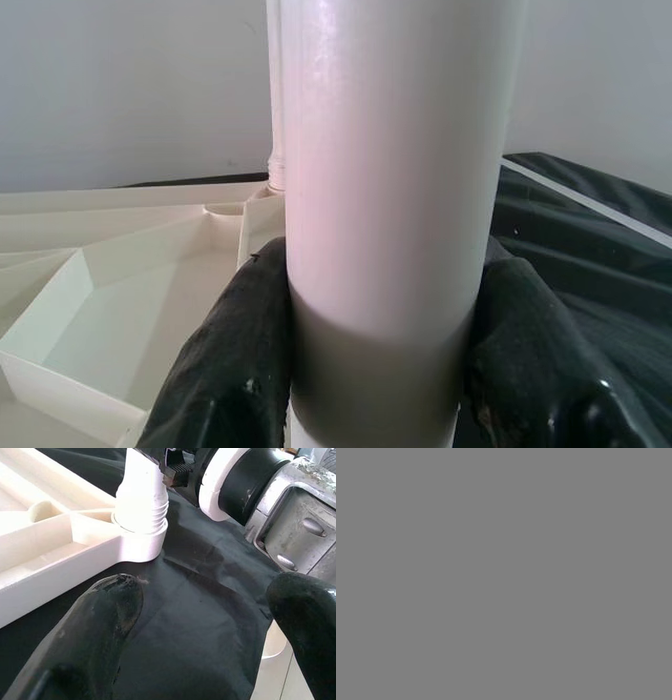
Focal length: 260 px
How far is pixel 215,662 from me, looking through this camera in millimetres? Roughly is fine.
212 mm

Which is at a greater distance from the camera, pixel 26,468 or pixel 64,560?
pixel 26,468

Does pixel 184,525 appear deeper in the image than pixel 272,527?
yes

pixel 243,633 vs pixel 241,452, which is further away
pixel 243,633

